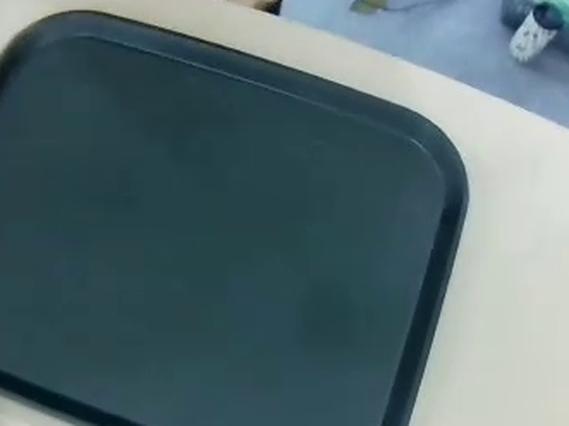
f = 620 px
Prompt: which one closer to camera, point (85, 414) or point (215, 4)?
Response: point (85, 414)

Prompt: What is the distance between the camera and point (160, 152) (cm)? Just the number.
Response: 41

Prompt: Distance, point (530, 339) to point (30, 42) (cm)? Just the number.
Response: 42

Prompt: Is point (208, 12) more distant from the camera than 20 cm? Write 1 for yes and 0 for no.
Response: 1

Prompt: Between point (160, 152) and point (208, 12), what's the distance (cm)? Just the number.
Response: 12

Prompt: At what distance from the camera does point (530, 339) appear (cm)? Just the number.
Response: 40

Prompt: How far from the camera would you say point (428, 203) is (cm)? Just the number.
Response: 42

Prompt: I need to know if point (30, 42) is closer than 60 cm to the camera. Write 1 for yes and 0 for no.
Response: 1

